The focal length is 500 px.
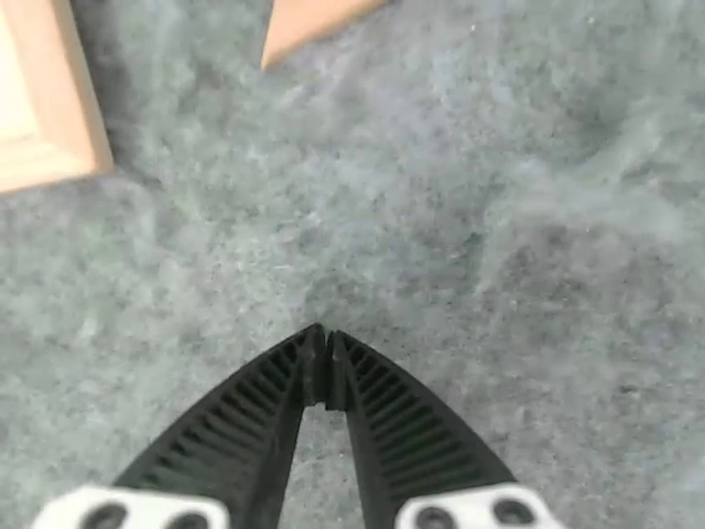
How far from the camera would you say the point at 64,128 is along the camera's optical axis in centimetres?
10.5

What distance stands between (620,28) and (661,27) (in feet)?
0.03

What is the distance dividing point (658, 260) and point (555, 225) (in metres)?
0.03

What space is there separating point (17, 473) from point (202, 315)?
0.06 metres

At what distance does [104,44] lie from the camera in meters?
0.11

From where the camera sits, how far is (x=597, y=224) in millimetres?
125

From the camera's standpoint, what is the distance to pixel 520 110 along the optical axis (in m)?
0.12

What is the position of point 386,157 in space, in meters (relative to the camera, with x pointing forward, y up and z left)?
(0.119, 0.026, -0.006)

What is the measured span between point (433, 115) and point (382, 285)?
43 millimetres

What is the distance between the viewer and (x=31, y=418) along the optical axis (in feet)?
0.40

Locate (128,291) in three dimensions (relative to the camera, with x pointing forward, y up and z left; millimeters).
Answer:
(120, -6, 56)

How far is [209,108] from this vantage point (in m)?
0.12

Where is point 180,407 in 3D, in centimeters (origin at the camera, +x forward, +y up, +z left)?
(12.6, -3.6, 4.6)

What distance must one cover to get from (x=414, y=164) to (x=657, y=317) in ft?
0.25

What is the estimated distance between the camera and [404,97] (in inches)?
4.61

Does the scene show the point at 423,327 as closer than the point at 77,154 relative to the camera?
No

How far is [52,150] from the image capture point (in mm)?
106

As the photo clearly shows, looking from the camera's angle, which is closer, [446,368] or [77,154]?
[77,154]

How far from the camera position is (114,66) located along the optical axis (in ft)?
0.37

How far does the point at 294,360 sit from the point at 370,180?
47mm
